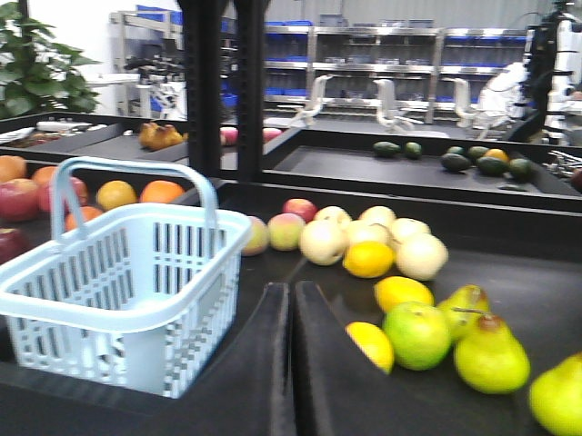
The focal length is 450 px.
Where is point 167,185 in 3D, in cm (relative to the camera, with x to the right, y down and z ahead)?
(-26.5, -3.8, 99.5)

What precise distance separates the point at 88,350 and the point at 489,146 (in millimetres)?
1602

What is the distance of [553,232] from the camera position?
0.942 meters

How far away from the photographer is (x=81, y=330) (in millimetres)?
411

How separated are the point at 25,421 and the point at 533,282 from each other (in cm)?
76.4

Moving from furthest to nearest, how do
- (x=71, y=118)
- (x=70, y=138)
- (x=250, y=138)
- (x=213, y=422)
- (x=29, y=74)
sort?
(x=29, y=74) → (x=71, y=118) → (x=70, y=138) → (x=250, y=138) → (x=213, y=422)

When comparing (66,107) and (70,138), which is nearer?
(70,138)

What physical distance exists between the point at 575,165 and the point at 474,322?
1.281 meters

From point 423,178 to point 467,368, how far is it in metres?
0.973

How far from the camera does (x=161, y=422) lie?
60 mm

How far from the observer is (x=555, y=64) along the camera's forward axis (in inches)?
90.69

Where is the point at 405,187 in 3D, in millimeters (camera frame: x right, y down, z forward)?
(284, -38, 1092)

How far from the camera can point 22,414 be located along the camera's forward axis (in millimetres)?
412

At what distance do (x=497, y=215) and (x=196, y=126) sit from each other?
2.359 ft

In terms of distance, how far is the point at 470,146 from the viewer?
1696mm

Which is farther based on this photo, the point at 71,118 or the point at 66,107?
the point at 66,107

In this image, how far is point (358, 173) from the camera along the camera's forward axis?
1467 mm

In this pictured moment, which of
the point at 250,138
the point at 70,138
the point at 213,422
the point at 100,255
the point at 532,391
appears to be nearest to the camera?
the point at 213,422

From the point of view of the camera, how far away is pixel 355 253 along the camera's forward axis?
76.4 cm

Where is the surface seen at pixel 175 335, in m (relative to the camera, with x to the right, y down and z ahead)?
(-0.108, 0.129, 0.438)

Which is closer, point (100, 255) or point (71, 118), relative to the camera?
point (100, 255)

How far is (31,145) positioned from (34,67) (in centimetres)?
147.1

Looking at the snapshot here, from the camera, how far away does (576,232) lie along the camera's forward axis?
3.052 ft
